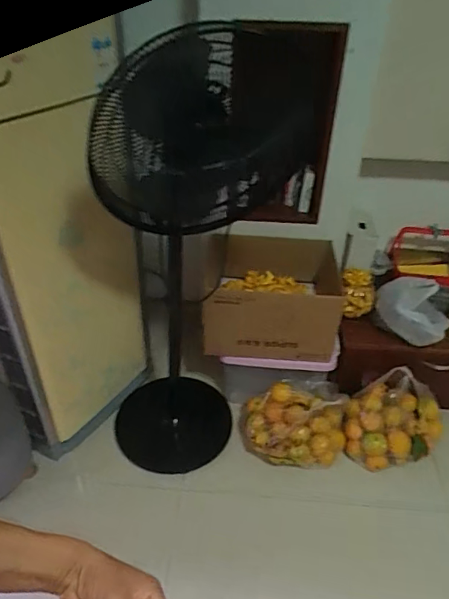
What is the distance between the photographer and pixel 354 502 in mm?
1408

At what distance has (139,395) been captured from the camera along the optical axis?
62.81 inches

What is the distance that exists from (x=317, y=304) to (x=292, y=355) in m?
0.21

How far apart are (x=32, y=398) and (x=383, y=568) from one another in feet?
3.57

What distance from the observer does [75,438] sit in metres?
1.49

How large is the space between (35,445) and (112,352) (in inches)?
14.64

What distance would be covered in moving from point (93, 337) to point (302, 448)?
706mm

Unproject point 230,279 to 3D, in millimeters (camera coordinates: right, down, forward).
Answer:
(22, -71, 1659)

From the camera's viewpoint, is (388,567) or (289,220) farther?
(289,220)

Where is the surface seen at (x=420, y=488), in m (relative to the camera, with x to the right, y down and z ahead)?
(0.580, 0.560, 1.401)

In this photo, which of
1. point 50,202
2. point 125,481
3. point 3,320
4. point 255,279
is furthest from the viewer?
point 255,279

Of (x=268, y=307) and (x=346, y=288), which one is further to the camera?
(x=346, y=288)

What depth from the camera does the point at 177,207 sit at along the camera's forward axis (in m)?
1.01

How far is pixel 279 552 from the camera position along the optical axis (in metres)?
1.38

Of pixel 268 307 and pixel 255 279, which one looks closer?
pixel 268 307

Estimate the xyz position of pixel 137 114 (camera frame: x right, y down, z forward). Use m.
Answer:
(-0.210, -0.444, 1.136)

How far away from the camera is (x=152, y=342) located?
1768mm

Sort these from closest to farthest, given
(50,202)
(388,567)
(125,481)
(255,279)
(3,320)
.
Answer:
(50,202) < (3,320) < (388,567) < (125,481) < (255,279)

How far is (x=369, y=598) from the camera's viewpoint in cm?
128.6

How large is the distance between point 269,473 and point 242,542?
0.21 metres

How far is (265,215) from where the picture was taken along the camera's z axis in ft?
5.14

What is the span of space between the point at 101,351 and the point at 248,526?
0.69 meters

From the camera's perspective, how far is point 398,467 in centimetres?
145.9
